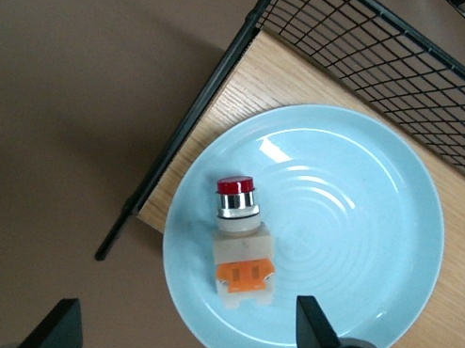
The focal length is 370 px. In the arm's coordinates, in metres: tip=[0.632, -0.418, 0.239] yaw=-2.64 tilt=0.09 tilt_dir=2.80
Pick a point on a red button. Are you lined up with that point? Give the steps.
Red button: at (239, 245)
Going straight down, the gripper lands at: (191, 244)
Offset right in the picture ≈ 0.029 m
Offset up in the picture ≈ 0.007 m
Picture right, in the arm's axes = (cos(yaw), sin(yaw)) = (cos(-2.64), sin(-2.64)) = (-0.877, -0.481)
Picture up, in the arm's axes = (-sin(yaw), cos(yaw)) = (0.481, -0.877)
Move = offset right × picture right + offset up × picture up = 0.029 × (-0.877, -0.481) + 0.007 × (0.481, -0.877) = (-0.022, -0.020) m
Goal = tip + move = (0.632, -0.418) + (-0.022, -0.020) = (0.610, -0.438) m
Length of the move = √((-0.022)² + (-0.020)²) = 0.030 m
Lined up (within 0.02 m)? 0.030 ≥ 0.02, so no
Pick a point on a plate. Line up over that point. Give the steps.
Plate: at (361, 221)
Going straight down, the gripper lands at: (191, 244)
Offset right in the picture ≈ 0.118 m
Offset up in the picture ≈ 0.009 m
Picture right, in the arm's axes = (cos(yaw), sin(yaw)) = (cos(-2.64), sin(-2.64)) = (-0.877, -0.481)
Picture up, in the arm's axes = (-sin(yaw), cos(yaw)) = (0.481, -0.877)
Move = offset right × picture right + offset up × picture up = 0.118 × (-0.877, -0.481) + 0.009 × (0.481, -0.877) = (-0.099, -0.065) m
Goal = tip + move = (0.632, -0.418) + (-0.099, -0.065) = (0.533, -0.483) m
Length of the move = √((-0.099)² + (-0.065)²) = 0.118 m
Lined up before the move (within 0.02 m)? 0.118 ≥ 0.02, so no
